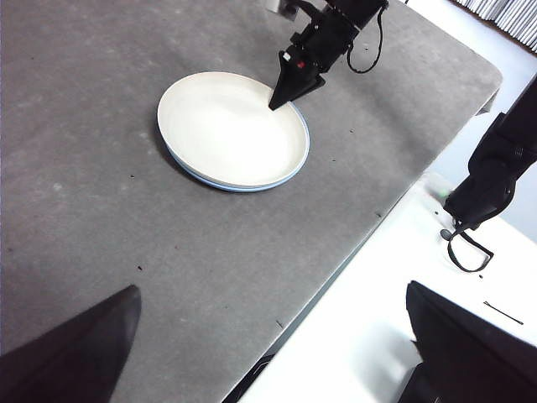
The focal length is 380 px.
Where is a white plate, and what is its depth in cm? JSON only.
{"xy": [226, 125], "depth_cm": 54.2}
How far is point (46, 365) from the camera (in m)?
0.080
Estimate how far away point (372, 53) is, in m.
0.781
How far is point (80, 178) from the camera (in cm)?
44.2
